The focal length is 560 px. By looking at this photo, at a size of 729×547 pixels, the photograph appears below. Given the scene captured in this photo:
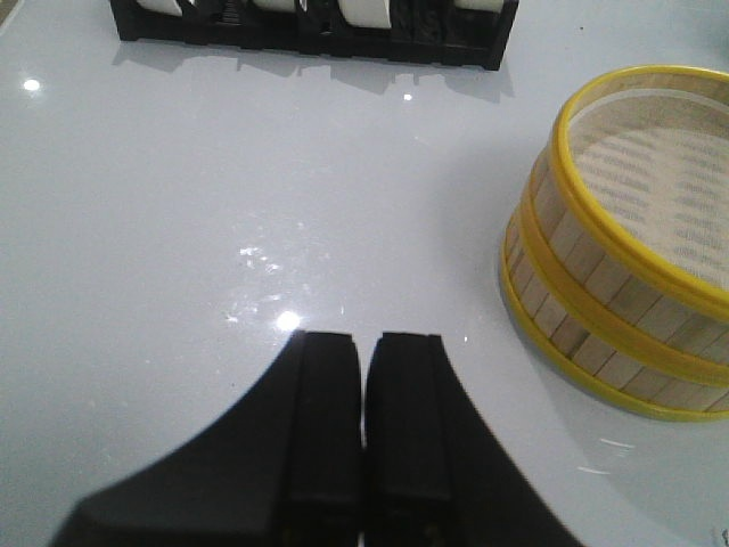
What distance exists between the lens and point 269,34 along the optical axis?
0.59m

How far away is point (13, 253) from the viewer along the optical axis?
1.362 feet

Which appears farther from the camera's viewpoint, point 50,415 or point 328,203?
point 328,203

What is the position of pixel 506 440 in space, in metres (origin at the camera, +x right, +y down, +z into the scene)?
(0.090, 0.123, 0.361)

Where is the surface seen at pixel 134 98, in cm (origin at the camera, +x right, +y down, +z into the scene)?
(-21.9, -14.2, 53.4)

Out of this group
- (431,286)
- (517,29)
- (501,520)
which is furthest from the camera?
(517,29)

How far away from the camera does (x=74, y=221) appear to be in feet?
1.44

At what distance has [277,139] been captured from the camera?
51.8 cm

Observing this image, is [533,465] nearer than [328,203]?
Yes

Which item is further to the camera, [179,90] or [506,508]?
[179,90]

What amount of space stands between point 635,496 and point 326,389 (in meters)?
0.33

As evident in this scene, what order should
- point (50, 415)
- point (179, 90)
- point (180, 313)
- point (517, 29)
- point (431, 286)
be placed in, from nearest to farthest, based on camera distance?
point (50, 415) → point (180, 313) → point (431, 286) → point (179, 90) → point (517, 29)

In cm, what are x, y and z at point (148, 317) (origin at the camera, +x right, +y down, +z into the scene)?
(-15.2, 4.8, 39.2)

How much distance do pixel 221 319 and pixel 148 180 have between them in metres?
0.15

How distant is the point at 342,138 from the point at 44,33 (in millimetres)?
338

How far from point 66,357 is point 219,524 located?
1.176 feet

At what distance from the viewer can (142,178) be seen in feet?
1.55

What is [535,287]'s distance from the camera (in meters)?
0.38

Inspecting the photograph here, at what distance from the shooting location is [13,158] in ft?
1.55

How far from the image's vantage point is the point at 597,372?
369 mm

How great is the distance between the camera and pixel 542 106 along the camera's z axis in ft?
1.91

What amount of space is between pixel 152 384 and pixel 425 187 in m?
0.27
